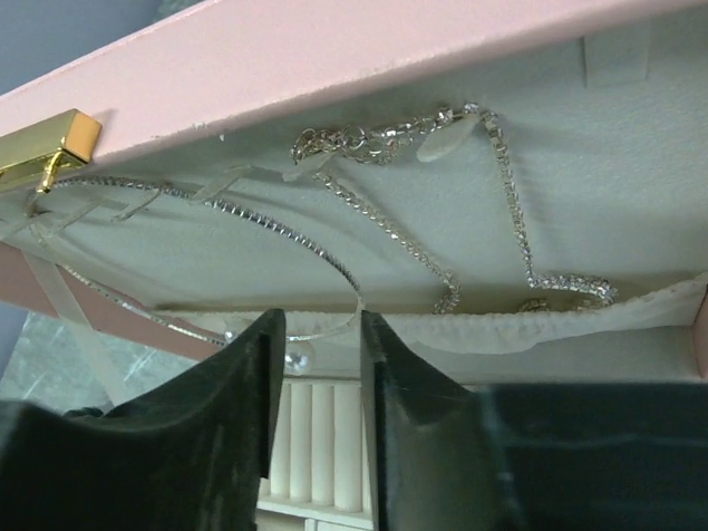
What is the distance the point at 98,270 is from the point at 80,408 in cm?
31.8

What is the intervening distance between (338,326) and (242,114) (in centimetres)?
13.7

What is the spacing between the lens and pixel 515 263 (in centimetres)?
14.0

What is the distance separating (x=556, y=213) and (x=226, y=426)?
8.5cm

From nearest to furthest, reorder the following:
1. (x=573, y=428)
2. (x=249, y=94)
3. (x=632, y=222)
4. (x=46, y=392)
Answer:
(x=573, y=428) → (x=249, y=94) → (x=632, y=222) → (x=46, y=392)

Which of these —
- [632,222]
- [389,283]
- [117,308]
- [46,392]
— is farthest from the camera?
[46,392]

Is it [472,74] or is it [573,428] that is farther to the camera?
[472,74]

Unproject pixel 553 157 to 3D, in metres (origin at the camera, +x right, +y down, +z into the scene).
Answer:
(0.038, -0.021, 0.094)

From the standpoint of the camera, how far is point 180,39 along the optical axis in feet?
0.241

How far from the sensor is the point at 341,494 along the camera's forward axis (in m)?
0.232

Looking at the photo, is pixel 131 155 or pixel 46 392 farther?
pixel 46 392

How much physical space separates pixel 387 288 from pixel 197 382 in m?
0.091

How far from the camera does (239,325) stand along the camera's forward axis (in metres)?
0.225

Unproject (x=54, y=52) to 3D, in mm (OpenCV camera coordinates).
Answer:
(-287, -203, 449)

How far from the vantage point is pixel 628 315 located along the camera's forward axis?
147 mm

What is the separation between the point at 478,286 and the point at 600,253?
40 millimetres

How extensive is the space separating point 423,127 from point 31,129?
66 millimetres

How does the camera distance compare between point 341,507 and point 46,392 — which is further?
point 46,392

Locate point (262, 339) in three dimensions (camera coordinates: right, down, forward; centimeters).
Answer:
(-2.4, 1.9, 12.5)

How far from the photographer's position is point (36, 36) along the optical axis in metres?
0.434

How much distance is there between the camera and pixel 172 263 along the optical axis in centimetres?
17.4

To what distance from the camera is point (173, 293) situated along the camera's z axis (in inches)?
8.18

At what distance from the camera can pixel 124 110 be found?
75 millimetres
